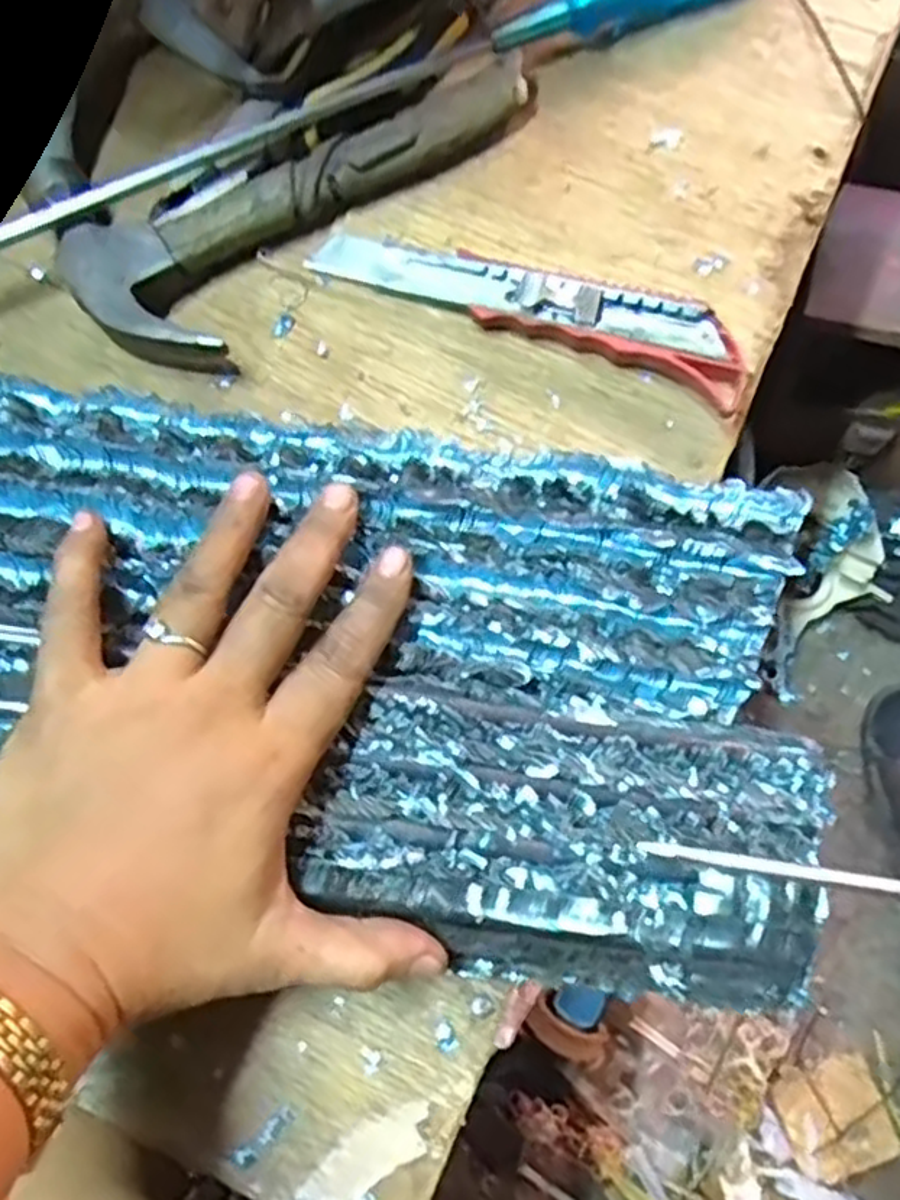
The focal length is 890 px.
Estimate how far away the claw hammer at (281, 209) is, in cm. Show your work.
Edges: (60, 280), (531, 92)
Physical span across the view ≈ 20.3 cm
Span in the image = √((531 - 60)² + (280 - 92)²) = 507 px
Distance from the camera = focal length · physical span / span in the image = 890 · 20.3 / 507 = 35.6 cm
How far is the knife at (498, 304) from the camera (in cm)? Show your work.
Edges: (331, 235), (745, 381)
Physical span across the view ≈ 17.3 cm
Span in the image = √((745 - 331)² + (381 - 235)²) = 439 px
Distance from the camera = focal length · physical span / span in the image = 890 · 17.3 / 439 = 35.1 cm
